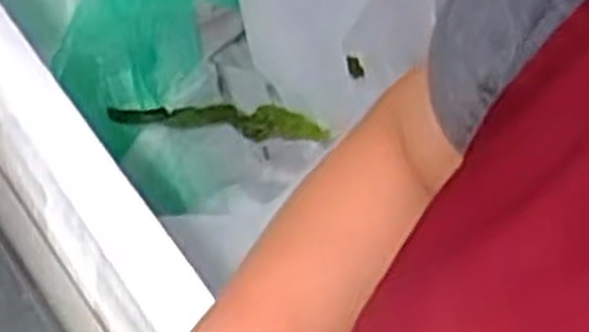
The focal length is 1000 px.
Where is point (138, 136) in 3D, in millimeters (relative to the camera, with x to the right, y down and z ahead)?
(-120, -23, 771)

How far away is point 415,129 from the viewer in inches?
16.59

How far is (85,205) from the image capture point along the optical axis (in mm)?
513

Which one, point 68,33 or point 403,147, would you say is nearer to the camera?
point 403,147

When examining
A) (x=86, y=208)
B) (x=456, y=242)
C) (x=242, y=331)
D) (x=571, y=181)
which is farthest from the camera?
(x=86, y=208)

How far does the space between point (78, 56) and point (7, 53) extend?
1.029ft

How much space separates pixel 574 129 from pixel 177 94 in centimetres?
54.6

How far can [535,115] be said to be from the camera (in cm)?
28.1

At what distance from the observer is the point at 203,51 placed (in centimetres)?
82.1

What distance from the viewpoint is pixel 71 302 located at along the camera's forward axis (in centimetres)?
55.8

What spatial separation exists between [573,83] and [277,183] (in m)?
0.458

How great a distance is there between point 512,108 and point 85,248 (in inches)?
11.60

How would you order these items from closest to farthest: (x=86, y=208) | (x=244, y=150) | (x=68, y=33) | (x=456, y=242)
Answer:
1. (x=456, y=242)
2. (x=86, y=208)
3. (x=244, y=150)
4. (x=68, y=33)

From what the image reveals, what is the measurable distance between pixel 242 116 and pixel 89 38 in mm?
193

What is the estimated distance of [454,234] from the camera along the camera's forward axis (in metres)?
0.296

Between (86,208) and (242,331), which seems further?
(86,208)

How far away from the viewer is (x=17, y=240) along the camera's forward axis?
23.32 inches

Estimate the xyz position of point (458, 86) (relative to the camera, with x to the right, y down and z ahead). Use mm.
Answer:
(54, -26, 344)

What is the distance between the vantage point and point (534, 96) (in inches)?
11.17

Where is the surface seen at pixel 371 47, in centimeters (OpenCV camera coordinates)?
(5.5, -8.6, 75.2)

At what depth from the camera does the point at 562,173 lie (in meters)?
0.264

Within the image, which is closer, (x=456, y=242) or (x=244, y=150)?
(x=456, y=242)

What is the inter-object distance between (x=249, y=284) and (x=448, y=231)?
119 mm
